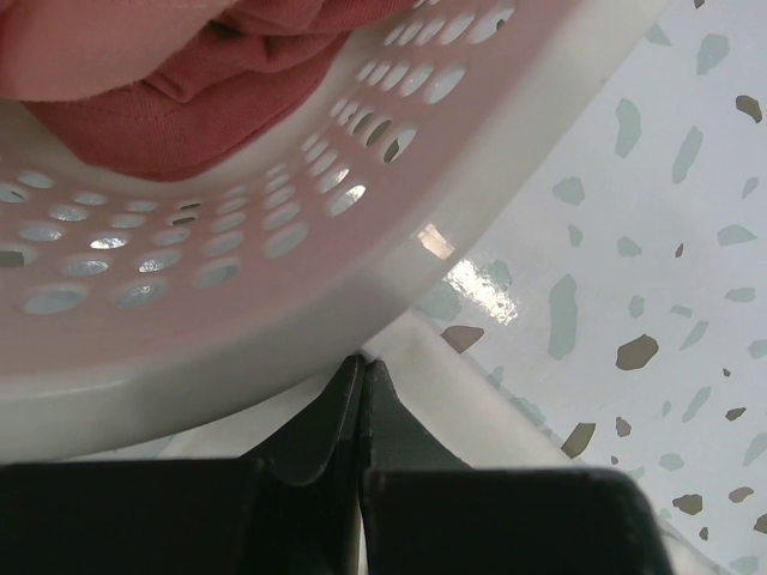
Prompt: The cloth seen at (x=257, y=60) sideways from the fingers: how far?
[A] 0.8 in left [B] 0.8 in right
Response: [A]

Prompt: Is the white basket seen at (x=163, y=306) on the gripper's right or left side?
[A] left [B] right
Response: [A]

Prompt: What is the remaining forward travel for the fingers to reach the cloth seen at (x=257, y=60)?
[A] 0.5 in [B] 1.0 in [C] 3.1 in [D] 1.8 in
Response: [B]

